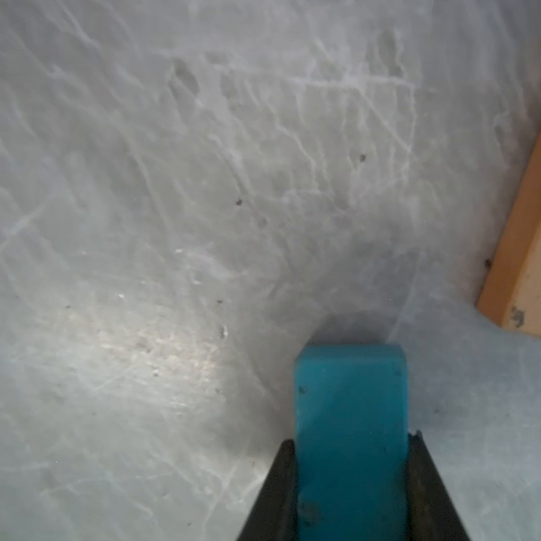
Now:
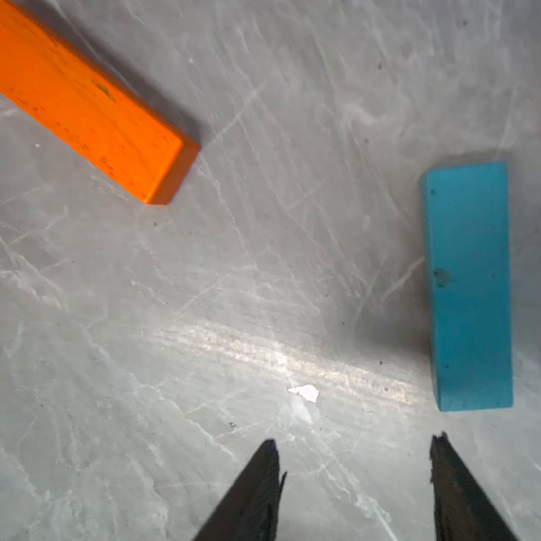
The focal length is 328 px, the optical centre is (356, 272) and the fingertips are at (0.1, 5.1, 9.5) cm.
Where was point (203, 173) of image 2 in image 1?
out of view
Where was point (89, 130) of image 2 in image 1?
out of view
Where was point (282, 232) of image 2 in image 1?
[89, 420]
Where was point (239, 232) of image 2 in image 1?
[11, 421]
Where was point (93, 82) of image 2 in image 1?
out of view
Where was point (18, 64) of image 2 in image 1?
out of view
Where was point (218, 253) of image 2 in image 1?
out of view
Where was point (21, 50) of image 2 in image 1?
out of view
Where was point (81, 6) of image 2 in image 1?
out of view
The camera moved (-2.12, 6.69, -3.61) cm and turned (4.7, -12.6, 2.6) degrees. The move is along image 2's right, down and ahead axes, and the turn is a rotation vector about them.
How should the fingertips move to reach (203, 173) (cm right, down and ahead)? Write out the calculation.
In image 1: out of view, so can't triangulate
Depth ≈ 14.0 cm
Right of the camera ≈ -6.5 cm
Down from the camera ≈ -3.9 cm
Offset = (right, down, depth) - fingertips = (-6.5, -3.9, 14.0) - (0.1, 5.1, 9.5) = (-6.6, -9.0, 4.5) cm
If I closed now, would that point be between the fingertips? no
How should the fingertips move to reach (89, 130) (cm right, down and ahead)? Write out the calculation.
In image 1: out of view, so can't triangulate
Depth ≈ 12.5 cm
Right of the camera ≈ -10.2 cm
Down from the camera ≈ -5.0 cm
Offset = (right, down, depth) - fingertips = (-10.2, -5.0, 12.5) - (0.1, 5.1, 9.5) = (-10.3, -10.1, 3.0) cm
If I closed now, would that point be between the fingertips? no
